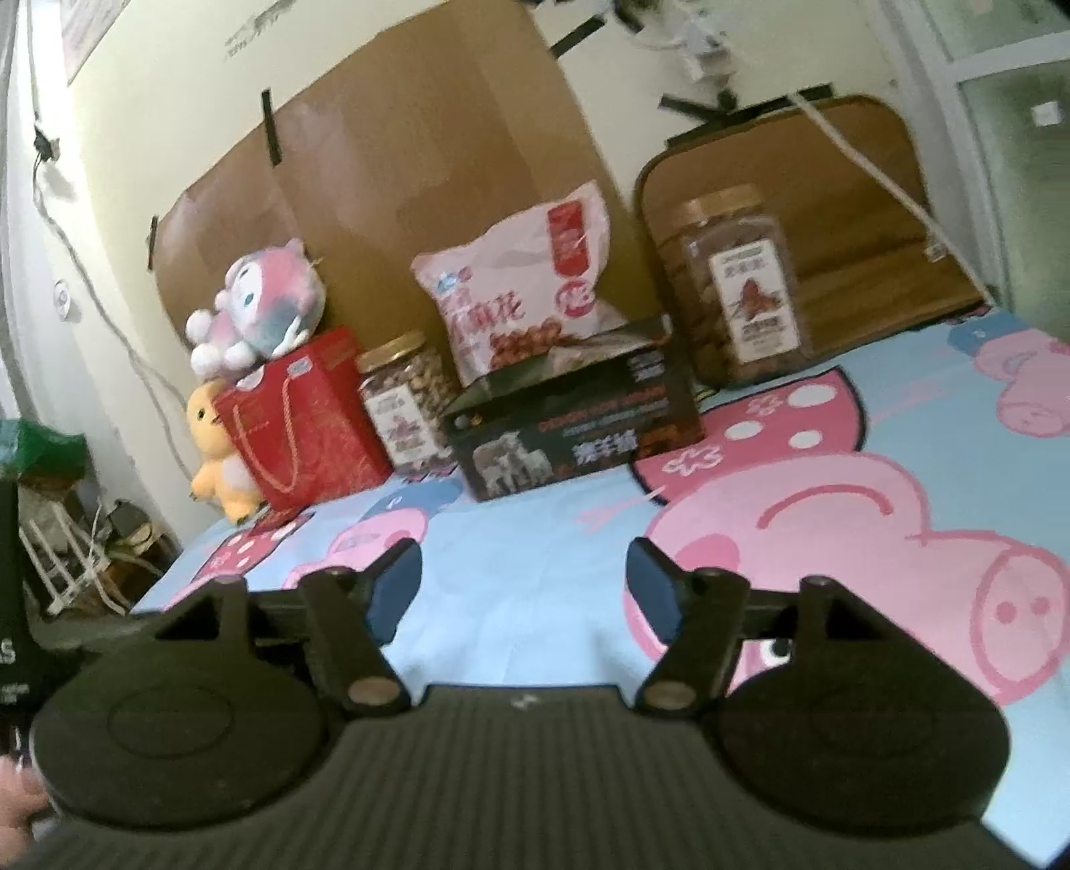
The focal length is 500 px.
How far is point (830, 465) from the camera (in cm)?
25.8
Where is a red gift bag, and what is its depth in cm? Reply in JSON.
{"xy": [302, 433], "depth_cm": 57.9}
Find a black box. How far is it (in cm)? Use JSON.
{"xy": [610, 400], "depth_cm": 36.5}
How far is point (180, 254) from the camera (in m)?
0.668
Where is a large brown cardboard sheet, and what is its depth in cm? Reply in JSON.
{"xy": [451, 125], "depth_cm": 51.6}
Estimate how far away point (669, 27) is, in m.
0.385
